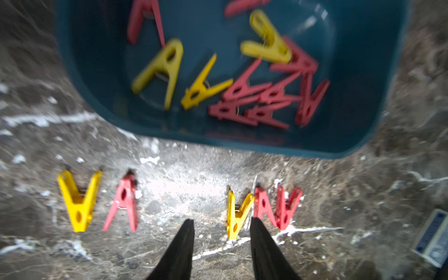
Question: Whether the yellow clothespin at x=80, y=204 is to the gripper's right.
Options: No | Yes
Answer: No

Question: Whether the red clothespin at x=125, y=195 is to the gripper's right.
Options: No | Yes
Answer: No

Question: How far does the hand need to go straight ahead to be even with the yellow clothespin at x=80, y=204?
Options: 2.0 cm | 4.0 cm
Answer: 4.0 cm

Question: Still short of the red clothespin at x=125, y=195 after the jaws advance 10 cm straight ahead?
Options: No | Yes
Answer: No

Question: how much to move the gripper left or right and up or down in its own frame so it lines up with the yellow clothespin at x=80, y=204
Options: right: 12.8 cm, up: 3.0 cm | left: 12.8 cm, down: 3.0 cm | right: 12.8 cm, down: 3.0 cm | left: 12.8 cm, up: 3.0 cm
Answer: left: 12.8 cm, down: 3.0 cm

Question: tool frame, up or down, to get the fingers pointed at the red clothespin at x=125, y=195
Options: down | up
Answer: down

